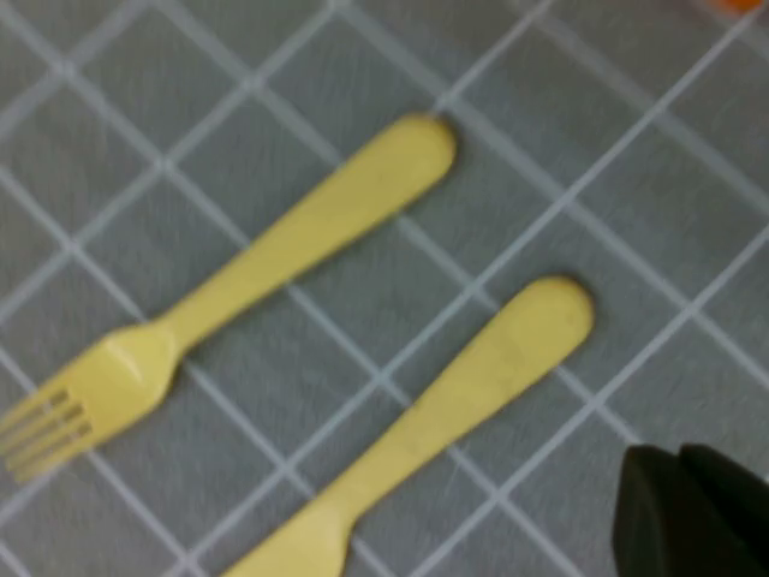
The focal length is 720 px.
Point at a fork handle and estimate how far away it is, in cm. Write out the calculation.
Location: (410, 155)
Opposite edges: (178, 344), (445, 126)
Size in the image = √((445 - 178)² + (344 - 126)²) = 345 px
Real size ≈ 9.9 cm
Distance = focal length · real size / size in the image = 720 · 9.9 / 345 = 20.7 cm
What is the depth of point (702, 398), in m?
0.205
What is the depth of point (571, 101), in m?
0.216
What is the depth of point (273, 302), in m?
0.214
